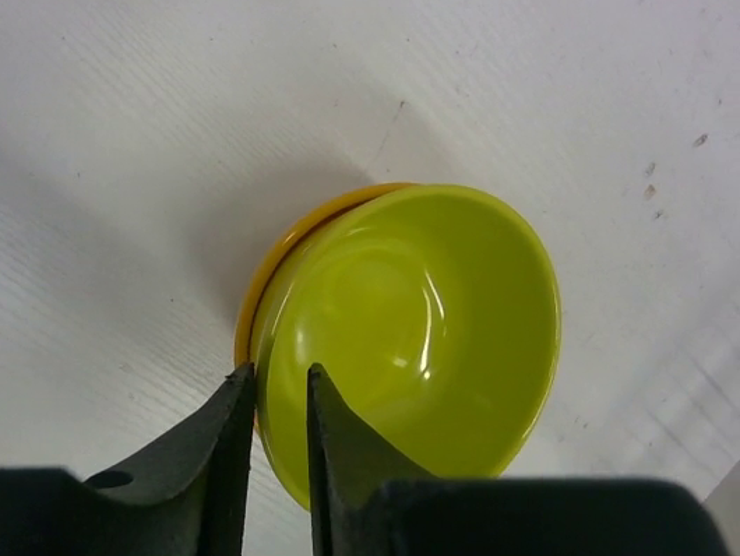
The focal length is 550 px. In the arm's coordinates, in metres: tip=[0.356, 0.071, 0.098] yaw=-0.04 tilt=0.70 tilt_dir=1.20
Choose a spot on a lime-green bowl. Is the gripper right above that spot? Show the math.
Lime-green bowl: pixel (419, 295)
Spot straight below the gripper: (267, 390)
Error right in the picture ≈ 0.069 m
Error up in the picture ≈ 0.018 m
Picture right, in the arm's axes = (cos(yaw), sin(yaw)) = (cos(-0.04), sin(-0.04)) = (0.999, -0.040)
Picture up, in the arm's axes = (-sin(yaw), cos(yaw)) = (0.040, 0.999)
Move = error right × picture right + error up × picture up = 0.069 × (0.999, -0.040) + 0.018 × (0.040, 0.999) = (0.070, 0.015) m
New position = tip + move = (0.356, 0.071) + (0.070, 0.015) = (0.426, 0.086) m
Length of the move = √(0.070² + 0.015²) = 0.072 m
Lined up (within 0.02 m)? 0.072 ≥ 0.02, so no
